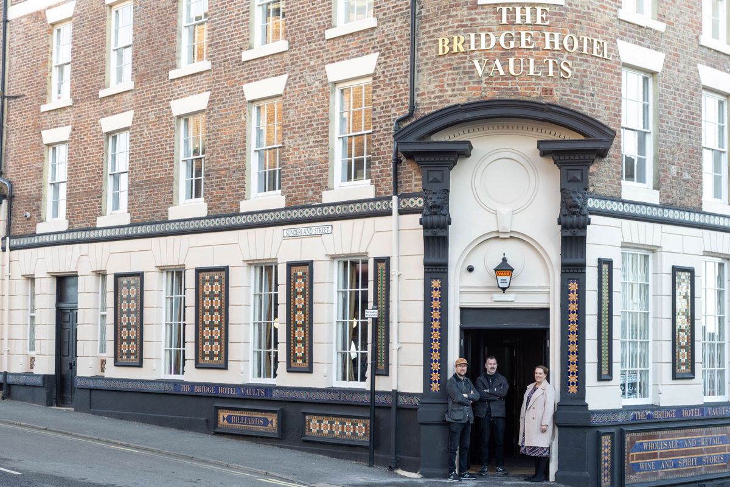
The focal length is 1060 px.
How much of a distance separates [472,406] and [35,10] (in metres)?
15.3

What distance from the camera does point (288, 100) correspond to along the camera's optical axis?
19.7 meters

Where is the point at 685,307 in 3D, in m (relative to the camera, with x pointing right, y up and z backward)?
(5.61, -1.12, -18.61)

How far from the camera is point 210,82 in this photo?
69.2ft

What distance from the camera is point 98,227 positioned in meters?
23.5

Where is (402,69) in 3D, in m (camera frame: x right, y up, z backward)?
(0.62, 2.87, -17.58)

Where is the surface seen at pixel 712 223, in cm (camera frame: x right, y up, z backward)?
(624, 36, -1914)

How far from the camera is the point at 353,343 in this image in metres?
18.5

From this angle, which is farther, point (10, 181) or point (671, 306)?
point (10, 181)

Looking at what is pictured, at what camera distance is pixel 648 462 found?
17.4m

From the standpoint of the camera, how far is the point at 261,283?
66.5ft

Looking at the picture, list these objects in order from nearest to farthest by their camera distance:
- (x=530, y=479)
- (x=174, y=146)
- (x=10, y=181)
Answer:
(x=530, y=479) → (x=174, y=146) → (x=10, y=181)

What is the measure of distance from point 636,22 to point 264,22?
22.9ft

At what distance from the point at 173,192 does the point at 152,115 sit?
1.82 metres

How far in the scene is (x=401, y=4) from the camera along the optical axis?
1764cm

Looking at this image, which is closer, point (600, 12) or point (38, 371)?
point (600, 12)

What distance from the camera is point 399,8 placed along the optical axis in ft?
57.9

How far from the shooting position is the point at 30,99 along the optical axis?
25750 millimetres

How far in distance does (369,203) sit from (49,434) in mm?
7562

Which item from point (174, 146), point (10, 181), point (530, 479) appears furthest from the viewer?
point (10, 181)

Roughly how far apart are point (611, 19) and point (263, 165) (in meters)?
6.97

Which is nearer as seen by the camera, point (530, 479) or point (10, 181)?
point (530, 479)

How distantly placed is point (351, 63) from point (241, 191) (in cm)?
359
